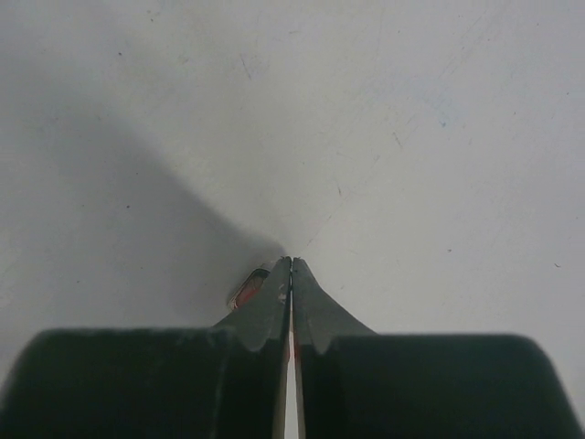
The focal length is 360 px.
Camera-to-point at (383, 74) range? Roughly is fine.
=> 7 inches
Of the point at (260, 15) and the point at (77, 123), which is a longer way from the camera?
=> The point at (260, 15)
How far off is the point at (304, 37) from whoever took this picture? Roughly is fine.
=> 6 inches
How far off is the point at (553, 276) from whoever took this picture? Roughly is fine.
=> 12 inches
